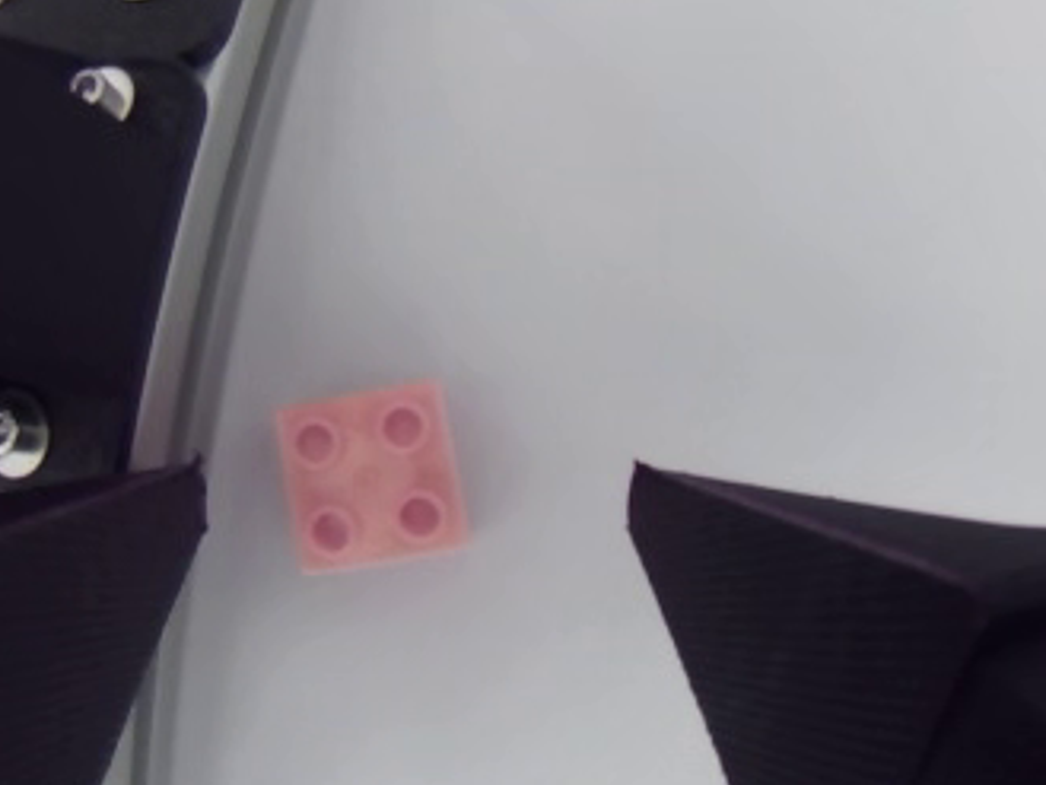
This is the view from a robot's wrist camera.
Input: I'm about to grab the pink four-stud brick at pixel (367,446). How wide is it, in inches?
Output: 1.2
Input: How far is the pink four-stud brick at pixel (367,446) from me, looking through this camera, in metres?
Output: 0.130
